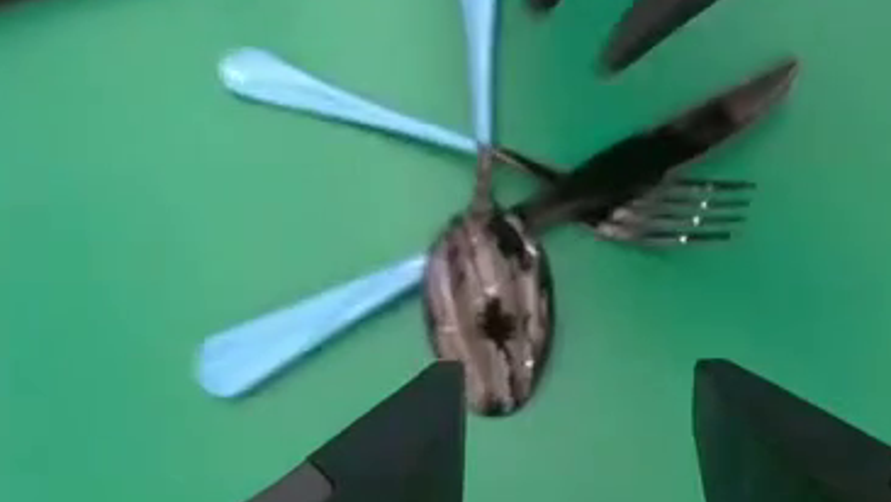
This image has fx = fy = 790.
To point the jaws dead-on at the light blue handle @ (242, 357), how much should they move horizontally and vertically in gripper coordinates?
left 0.102 meters, down 0.062 meters
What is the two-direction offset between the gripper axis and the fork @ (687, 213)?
right 0.045 meters, down 0.021 meters
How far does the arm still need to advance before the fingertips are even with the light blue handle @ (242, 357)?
~0.134 meters
